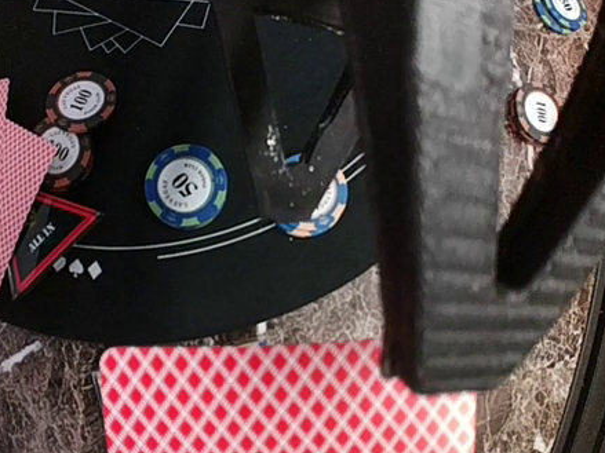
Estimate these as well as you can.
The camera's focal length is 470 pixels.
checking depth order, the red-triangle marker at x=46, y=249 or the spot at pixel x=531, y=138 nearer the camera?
The red-triangle marker at x=46, y=249.

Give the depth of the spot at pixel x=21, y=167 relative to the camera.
21.6 cm.

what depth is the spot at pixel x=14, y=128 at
21.8 cm.

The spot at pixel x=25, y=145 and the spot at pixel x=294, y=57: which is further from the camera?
The spot at pixel x=294, y=57.

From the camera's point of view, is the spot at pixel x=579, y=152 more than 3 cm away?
Yes.

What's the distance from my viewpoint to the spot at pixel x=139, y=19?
24.4 cm.

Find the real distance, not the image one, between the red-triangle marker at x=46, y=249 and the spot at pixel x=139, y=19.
14.0 cm.

